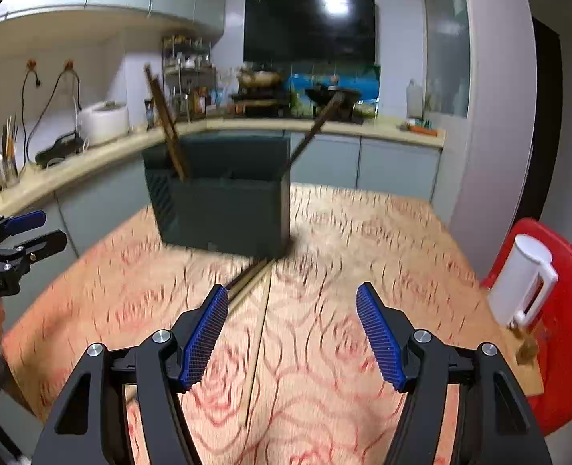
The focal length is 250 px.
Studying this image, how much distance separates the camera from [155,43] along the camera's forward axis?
997mm

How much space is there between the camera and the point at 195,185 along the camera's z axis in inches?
11.92

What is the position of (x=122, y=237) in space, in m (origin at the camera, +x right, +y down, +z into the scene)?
(-0.314, 0.010, 0.396)

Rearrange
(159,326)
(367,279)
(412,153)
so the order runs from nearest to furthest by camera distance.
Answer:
(159,326) < (367,279) < (412,153)

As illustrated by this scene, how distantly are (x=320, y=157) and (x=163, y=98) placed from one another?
959 millimetres

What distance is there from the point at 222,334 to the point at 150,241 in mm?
247

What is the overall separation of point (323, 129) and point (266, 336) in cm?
99.5

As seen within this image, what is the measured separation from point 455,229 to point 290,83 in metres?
1.345

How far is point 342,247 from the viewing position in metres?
0.374

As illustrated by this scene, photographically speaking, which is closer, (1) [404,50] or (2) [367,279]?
(2) [367,279]

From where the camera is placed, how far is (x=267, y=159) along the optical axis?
311 mm

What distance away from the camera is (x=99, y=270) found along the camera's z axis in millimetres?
309

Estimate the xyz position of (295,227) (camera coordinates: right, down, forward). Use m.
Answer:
(0.017, -0.008, 0.424)

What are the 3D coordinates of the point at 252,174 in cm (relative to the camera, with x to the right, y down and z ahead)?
(-4.6, -7.9, 32.6)

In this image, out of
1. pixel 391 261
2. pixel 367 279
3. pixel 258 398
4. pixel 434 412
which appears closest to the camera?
pixel 434 412

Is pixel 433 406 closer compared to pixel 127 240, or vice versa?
pixel 433 406

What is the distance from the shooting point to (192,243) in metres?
0.360

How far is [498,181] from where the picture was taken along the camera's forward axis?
64.6 centimetres

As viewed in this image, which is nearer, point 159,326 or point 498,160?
point 159,326

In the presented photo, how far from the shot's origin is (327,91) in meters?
1.058

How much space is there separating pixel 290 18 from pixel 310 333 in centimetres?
166.9

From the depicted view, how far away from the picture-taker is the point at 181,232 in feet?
1.156

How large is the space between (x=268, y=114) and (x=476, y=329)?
134.7 cm
